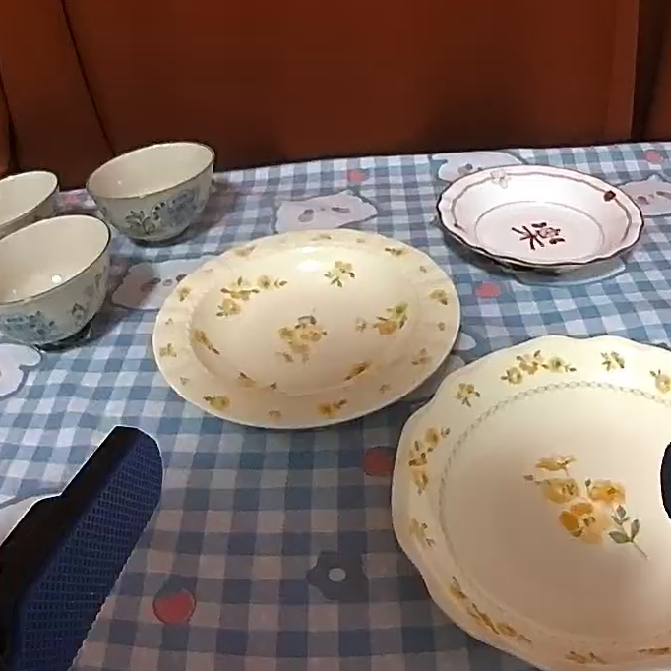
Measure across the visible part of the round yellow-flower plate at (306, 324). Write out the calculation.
Actual size ~ 20.1 cm
Opposite edges: (152, 344), (459, 317)
Apparent size = sqrt((459 - 152)**2 + (344 - 317)**2) = 308 px
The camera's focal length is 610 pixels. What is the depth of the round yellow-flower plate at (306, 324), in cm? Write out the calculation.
Depth = focal length * actual size / apparent size = 610 * 20.1 / 308 = 39.8 cm
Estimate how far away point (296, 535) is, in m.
0.289
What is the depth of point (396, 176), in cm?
63.9
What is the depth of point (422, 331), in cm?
37.8
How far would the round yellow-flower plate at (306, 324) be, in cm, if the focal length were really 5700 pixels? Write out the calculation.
Depth = focal length * actual size / apparent size = 5700 * 20.1 / 308 = 372.0 cm
